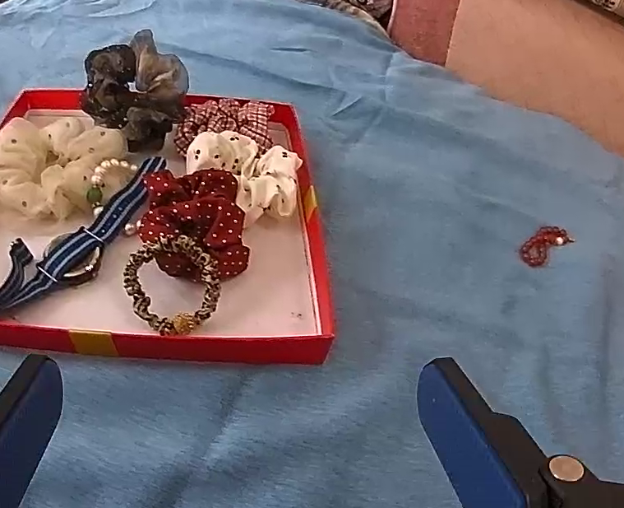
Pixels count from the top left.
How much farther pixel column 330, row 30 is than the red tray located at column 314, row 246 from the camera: 0.315m.
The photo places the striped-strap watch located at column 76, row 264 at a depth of 0.304m.
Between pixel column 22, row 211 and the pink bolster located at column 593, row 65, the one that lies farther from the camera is the pink bolster located at column 593, row 65.
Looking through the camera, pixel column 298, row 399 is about 0.290m away.
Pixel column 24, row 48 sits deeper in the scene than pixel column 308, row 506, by 0.280m.
